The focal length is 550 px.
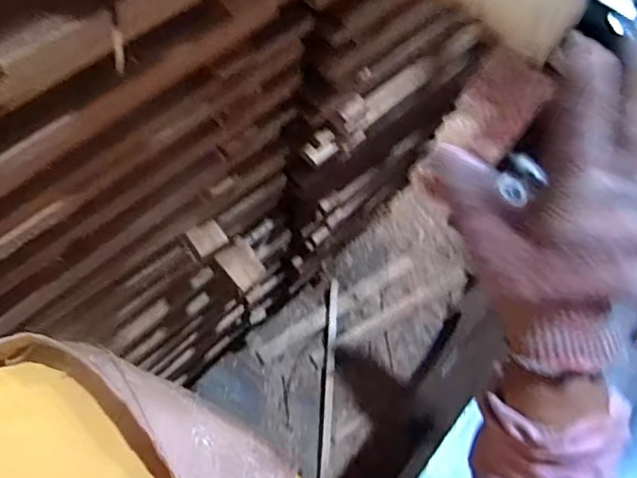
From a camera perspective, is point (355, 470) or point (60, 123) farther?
point (355, 470)

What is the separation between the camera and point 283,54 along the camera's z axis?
522 mm

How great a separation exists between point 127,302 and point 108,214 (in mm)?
256

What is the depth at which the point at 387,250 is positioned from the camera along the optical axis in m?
1.57

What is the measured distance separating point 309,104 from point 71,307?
382 mm

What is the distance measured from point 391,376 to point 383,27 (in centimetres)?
100.4

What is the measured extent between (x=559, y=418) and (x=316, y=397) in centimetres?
108.6

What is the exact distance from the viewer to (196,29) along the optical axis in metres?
0.40

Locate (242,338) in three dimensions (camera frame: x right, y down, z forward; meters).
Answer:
(-0.203, 0.258, 1.420)

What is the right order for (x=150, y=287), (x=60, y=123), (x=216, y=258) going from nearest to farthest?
(x=60, y=123)
(x=150, y=287)
(x=216, y=258)

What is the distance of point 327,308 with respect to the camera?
145.5 cm

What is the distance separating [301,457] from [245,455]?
1075 mm

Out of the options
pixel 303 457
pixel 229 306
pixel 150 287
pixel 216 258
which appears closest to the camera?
pixel 150 287

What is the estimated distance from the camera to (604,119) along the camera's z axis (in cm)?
28.2

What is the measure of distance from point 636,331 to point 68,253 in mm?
661

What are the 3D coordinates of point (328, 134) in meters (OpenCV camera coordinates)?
(0.011, -0.143, 0.746)

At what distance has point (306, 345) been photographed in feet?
4.70

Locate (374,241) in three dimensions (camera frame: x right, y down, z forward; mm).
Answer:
(152, 4, 1574)

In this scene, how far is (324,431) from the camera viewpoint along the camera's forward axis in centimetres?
135.4

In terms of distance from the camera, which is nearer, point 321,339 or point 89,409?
point 89,409

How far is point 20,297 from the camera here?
1.717 feet

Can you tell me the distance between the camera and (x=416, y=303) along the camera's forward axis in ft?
4.94

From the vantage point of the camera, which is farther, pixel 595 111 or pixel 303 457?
pixel 303 457
